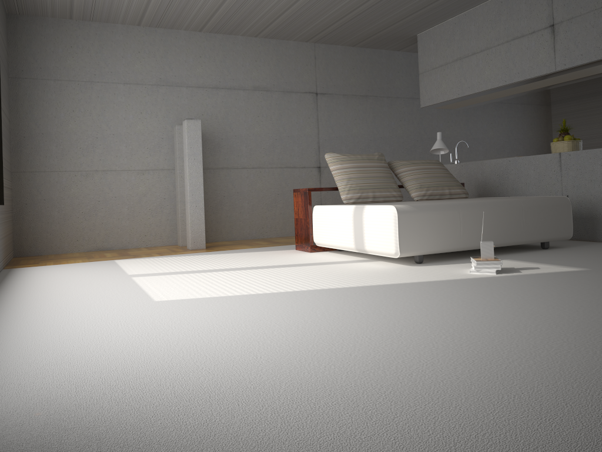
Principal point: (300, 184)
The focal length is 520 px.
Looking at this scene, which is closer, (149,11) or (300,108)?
(149,11)

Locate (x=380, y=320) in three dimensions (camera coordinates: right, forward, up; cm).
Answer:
(39, 258, -67)

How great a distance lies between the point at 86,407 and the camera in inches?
63.9

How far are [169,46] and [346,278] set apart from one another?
201 inches

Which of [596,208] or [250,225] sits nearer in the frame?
[596,208]

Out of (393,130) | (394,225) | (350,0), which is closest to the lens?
(394,225)

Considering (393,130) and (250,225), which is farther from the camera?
(393,130)

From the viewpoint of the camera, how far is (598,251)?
15.9ft

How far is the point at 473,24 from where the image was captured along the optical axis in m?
7.24

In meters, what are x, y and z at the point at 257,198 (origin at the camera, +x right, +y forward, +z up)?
(-0.67, 8.06, -0.22)

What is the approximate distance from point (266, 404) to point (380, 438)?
40cm

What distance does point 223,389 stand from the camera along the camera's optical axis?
1731 millimetres

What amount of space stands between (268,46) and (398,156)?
2.97 metres

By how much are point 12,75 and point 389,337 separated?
21.0 feet

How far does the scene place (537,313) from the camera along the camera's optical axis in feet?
8.45

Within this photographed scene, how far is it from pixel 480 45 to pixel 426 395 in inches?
253

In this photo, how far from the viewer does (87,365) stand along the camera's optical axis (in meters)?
2.05

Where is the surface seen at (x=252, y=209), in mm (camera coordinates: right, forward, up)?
(-748, 8018, -392)

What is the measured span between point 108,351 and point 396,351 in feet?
3.99

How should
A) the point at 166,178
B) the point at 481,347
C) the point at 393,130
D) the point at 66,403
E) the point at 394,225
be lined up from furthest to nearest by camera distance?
the point at 393,130
the point at 166,178
the point at 394,225
the point at 481,347
the point at 66,403

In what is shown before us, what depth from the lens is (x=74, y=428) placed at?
148 cm

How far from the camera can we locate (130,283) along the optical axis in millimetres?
4068

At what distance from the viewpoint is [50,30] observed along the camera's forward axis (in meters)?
6.92
